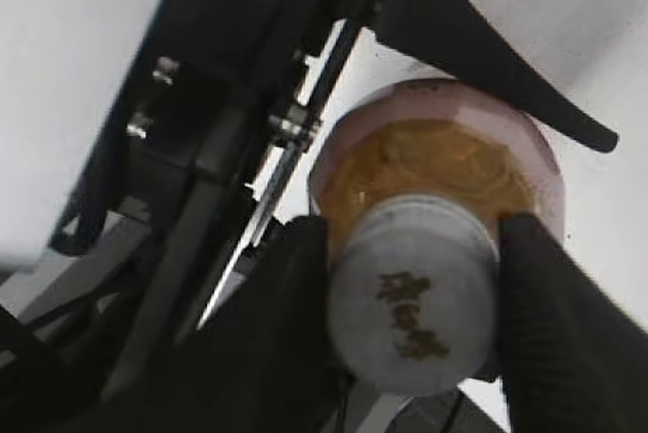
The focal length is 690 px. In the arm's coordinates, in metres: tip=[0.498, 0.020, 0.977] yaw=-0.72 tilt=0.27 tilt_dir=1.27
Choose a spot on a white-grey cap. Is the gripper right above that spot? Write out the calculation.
White-grey cap: pixel (413, 297)
Where the gripper would land: (416, 268)
Offset right in the image ~ 0.001 m
Offset up in the image ~ 0.001 m
Image right, in the arm's axes = (cos(yaw), sin(yaw)) = (cos(-0.72), sin(-0.72)) = (0.752, -0.659)
Image up, in the arm's axes = (-sin(yaw), cos(yaw)) = (0.659, 0.752)
Move = offset right * image right + offset up * image up = 0.001 * (0.752, -0.659) + 0.001 * (0.659, 0.752) = (0.001, 0.000) m
Target = tip + move = (0.498, 0.020) + (0.001, 0.000) = (0.499, 0.020) m
Distance to move = sqrt(0.001**2 + 0.000**2) = 0.001 m
Lined up (within 0.02 m)? 0.001 < 0.02, so yes
